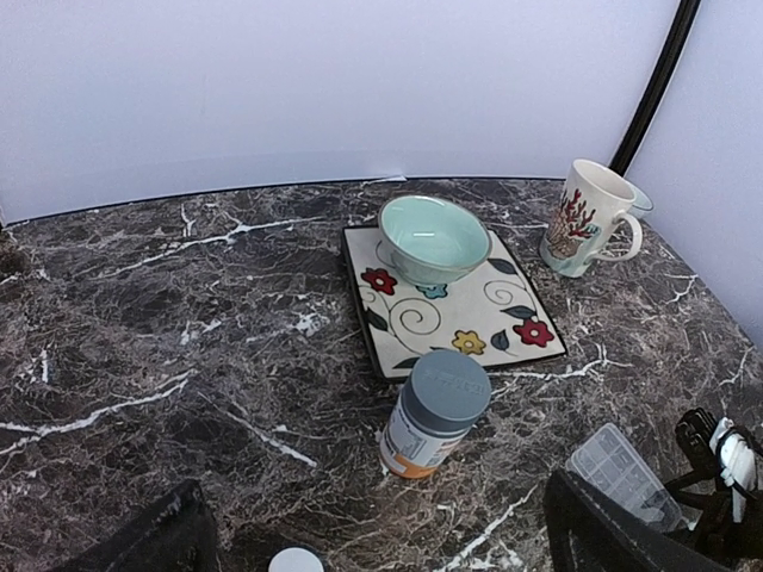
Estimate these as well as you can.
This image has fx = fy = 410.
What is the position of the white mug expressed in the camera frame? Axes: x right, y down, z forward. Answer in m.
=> (0.264, -0.105, 0.419)
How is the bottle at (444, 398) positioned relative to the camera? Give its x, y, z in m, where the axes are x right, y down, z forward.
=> (0.042, 0.064, 0.230)
